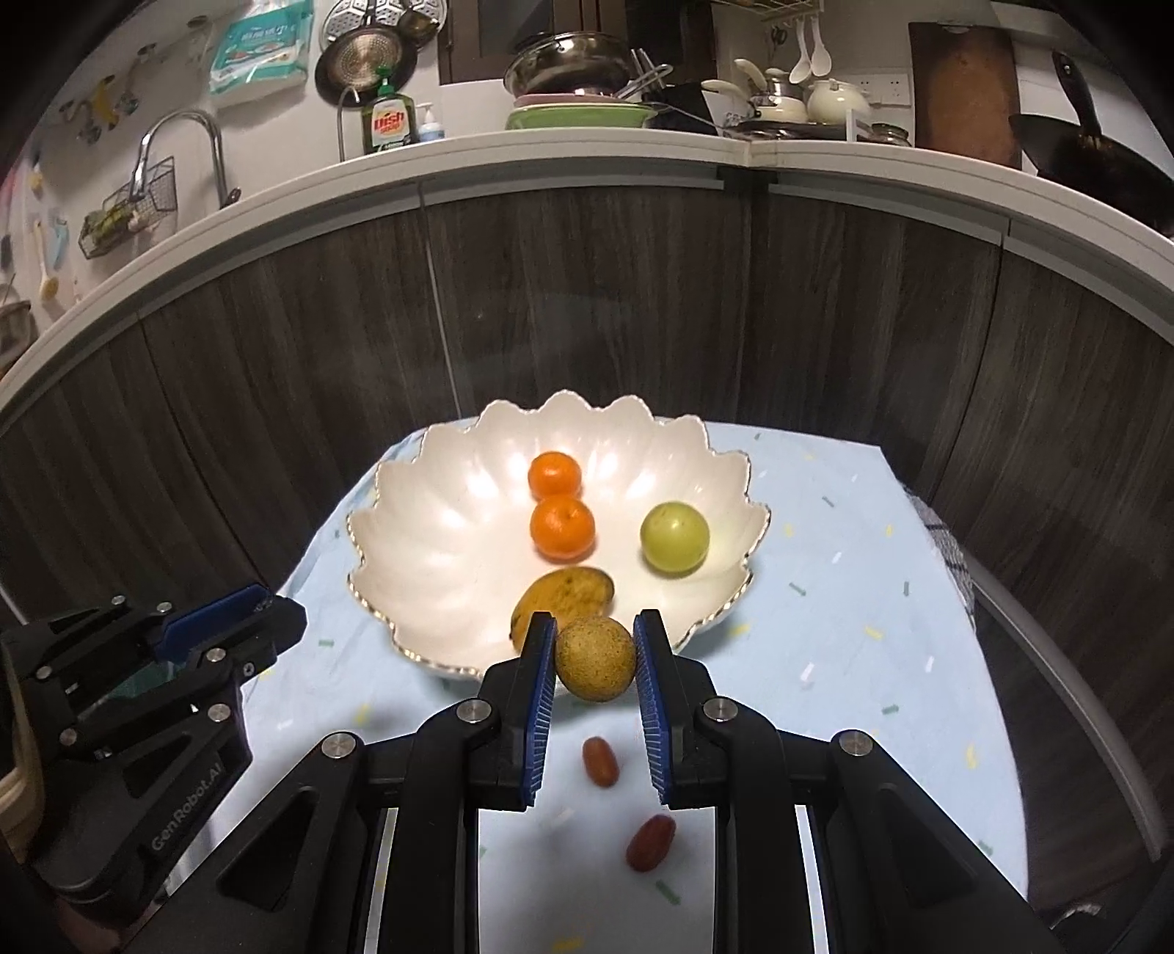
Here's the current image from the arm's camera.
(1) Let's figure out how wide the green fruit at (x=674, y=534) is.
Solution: 46 mm
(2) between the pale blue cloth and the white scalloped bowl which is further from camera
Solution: the white scalloped bowl
